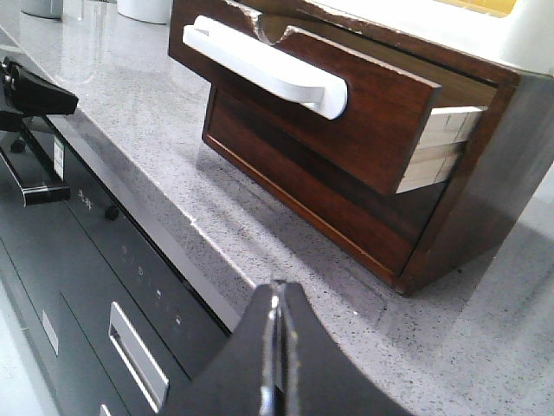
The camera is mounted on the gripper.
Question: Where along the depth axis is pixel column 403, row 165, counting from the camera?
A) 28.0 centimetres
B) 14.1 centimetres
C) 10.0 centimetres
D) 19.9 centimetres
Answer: A) 28.0 centimetres

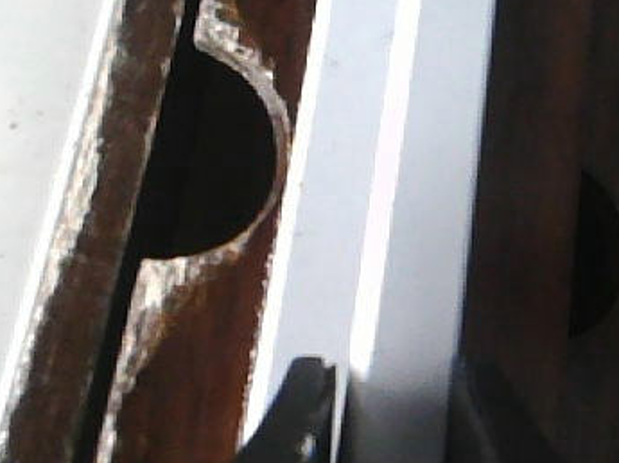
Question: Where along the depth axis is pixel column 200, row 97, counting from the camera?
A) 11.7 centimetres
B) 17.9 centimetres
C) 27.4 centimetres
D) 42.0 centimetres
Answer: B) 17.9 centimetres

